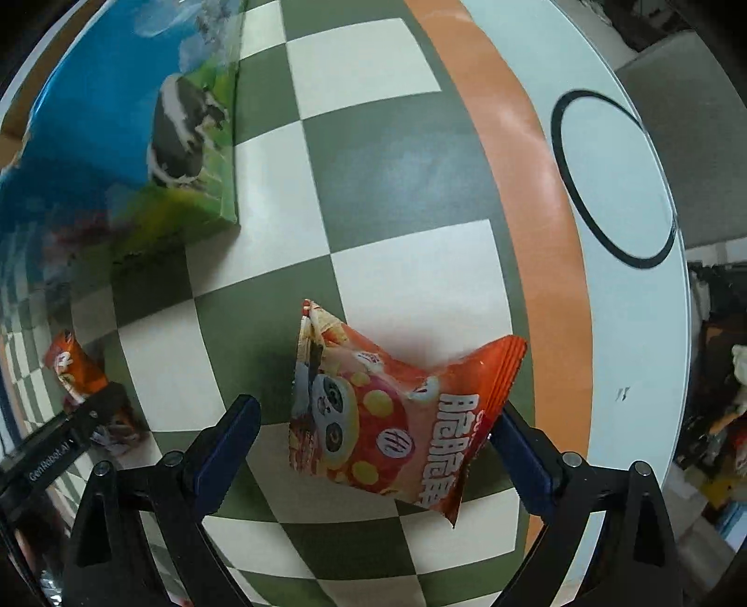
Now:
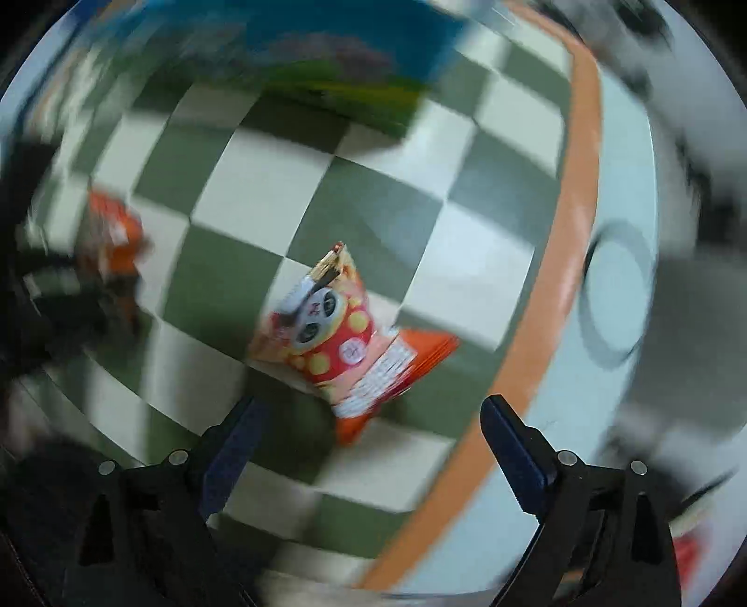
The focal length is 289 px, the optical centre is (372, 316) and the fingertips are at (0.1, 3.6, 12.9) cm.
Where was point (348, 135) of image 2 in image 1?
[189, 267]
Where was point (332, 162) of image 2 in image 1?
[196, 306]
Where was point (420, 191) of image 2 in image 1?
[295, 265]
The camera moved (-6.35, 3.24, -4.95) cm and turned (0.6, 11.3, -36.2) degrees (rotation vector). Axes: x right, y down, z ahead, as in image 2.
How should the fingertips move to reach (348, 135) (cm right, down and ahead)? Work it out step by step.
Same point in image 1: (189, 267)
Lens distortion: too large to triangulate
Depth ≈ 15.4 cm
Right of the camera ≈ -1.5 cm
Down from the camera ≈ -11.3 cm
From the fingertips = (right, down, depth) − fingertips = (-1.5, -11.3, 15.4) − (0.1, 3.6, 12.9) = (-1.6, -14.9, 2.5) cm
Between the fingers? no
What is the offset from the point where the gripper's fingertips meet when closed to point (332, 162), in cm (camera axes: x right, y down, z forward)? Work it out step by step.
Same point in image 1: (196, 306)
Lens distortion: too large to triangulate
Depth ≈ 15.4 cm
Right of the camera ≈ -2.4 cm
Down from the camera ≈ -9.2 cm
From the fingertips = (right, down, depth) − fingertips = (-2.4, -9.2, 15.4) − (0.1, 3.6, 12.9) = (-2.5, -12.8, 2.5) cm
Between the fingers? no
